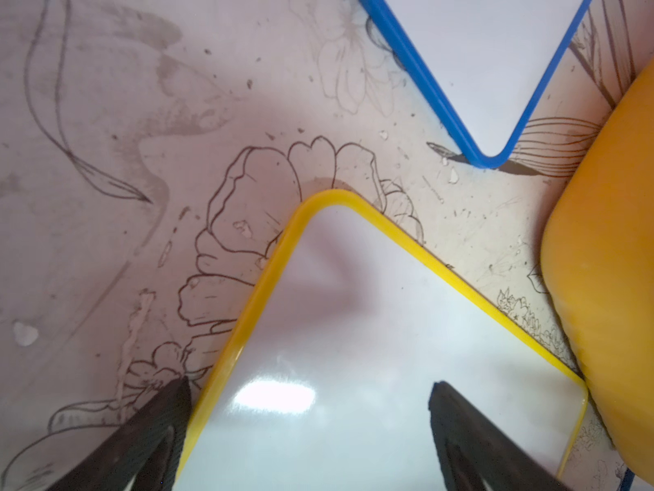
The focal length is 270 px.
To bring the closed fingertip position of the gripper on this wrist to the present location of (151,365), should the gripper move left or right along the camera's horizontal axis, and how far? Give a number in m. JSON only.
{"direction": "left", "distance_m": 0.050}

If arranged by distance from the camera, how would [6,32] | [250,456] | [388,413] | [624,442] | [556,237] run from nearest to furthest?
[6,32] < [250,456] < [388,413] < [556,237] < [624,442]

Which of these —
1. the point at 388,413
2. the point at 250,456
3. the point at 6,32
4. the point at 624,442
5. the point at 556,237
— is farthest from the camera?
the point at 624,442

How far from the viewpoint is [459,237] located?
0.144 metres

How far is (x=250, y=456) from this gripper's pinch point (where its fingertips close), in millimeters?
36

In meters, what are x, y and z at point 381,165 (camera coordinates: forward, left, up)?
(0.116, -0.022, 0.031)

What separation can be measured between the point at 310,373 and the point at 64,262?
0.290 feet

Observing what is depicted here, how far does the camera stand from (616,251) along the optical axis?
14.5cm

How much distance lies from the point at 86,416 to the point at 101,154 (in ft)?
0.235

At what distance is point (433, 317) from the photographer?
5.60 inches

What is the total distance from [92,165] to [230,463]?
0.104m

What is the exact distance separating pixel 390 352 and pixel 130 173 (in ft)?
0.399

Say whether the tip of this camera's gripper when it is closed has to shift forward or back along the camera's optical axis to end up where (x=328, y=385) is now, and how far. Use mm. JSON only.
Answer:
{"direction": "forward", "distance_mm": 21}

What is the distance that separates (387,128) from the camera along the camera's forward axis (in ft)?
0.377

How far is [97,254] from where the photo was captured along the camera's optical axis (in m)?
0.074

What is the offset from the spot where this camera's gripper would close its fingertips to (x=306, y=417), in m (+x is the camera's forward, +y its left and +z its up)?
(0.018, 0.003, -0.017)

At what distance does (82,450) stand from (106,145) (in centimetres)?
8.4

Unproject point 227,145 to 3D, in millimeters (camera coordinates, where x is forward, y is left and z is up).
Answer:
(86, 32, 30)

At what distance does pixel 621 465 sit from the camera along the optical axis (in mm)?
298

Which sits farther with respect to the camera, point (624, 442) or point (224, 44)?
point (624, 442)

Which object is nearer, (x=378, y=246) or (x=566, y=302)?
(x=378, y=246)

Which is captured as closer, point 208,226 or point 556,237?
point 208,226

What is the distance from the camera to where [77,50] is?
6.6 centimetres

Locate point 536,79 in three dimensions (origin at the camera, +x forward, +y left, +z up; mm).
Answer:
(154, -112, 84)

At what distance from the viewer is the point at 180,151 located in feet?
0.264

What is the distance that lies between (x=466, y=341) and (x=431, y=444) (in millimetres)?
55

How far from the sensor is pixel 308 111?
0.321 feet
